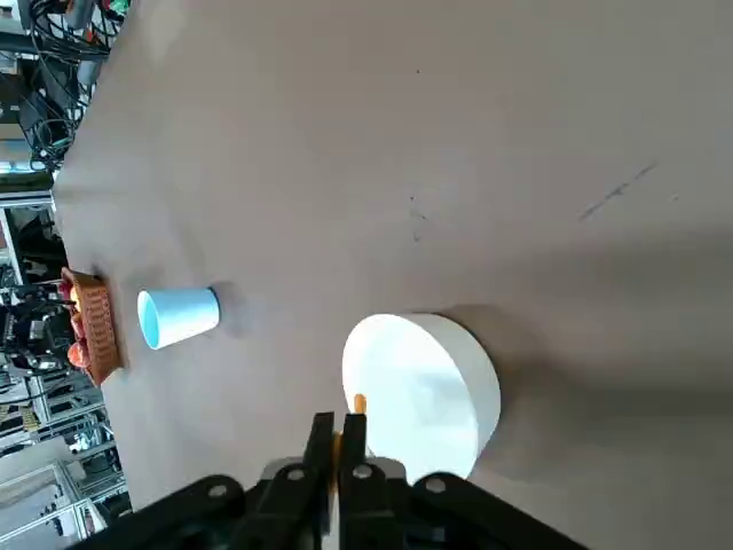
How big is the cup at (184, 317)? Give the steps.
Physical size ~ 10.1 cm
Edges: (139, 320), (219, 316)
Size in pixels = sqrt((219 - 139)**2 + (320 - 316)**2) = 80 px
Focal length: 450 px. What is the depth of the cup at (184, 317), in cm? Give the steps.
Depth = focal length * physical size / size in pixels = 450 * 10.1 / 80 = 56.8 cm
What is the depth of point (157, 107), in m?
0.62
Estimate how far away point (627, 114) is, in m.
0.20
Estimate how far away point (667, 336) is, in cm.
21.1
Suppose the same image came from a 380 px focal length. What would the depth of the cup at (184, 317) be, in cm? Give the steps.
Depth = focal length * physical size / size in pixels = 380 * 10.1 / 80 = 48.0 cm
